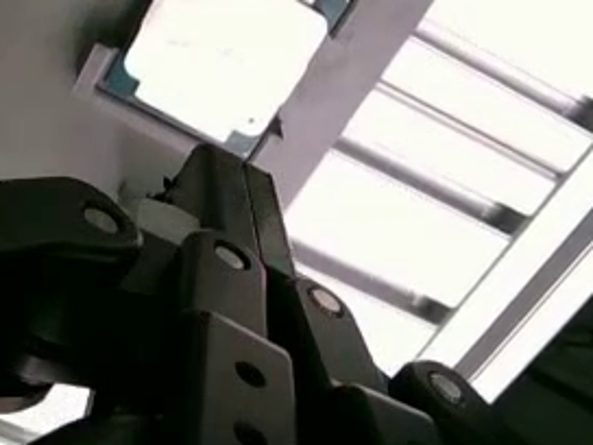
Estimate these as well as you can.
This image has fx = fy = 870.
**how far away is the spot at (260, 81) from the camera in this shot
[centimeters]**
23.2 centimeters

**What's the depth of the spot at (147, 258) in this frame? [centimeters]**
12.0 centimeters

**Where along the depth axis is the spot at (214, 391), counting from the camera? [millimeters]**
88 millimeters

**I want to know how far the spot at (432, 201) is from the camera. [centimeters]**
28.2 centimeters

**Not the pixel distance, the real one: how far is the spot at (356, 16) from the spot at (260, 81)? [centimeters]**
2.9 centimeters

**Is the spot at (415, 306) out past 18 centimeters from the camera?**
yes

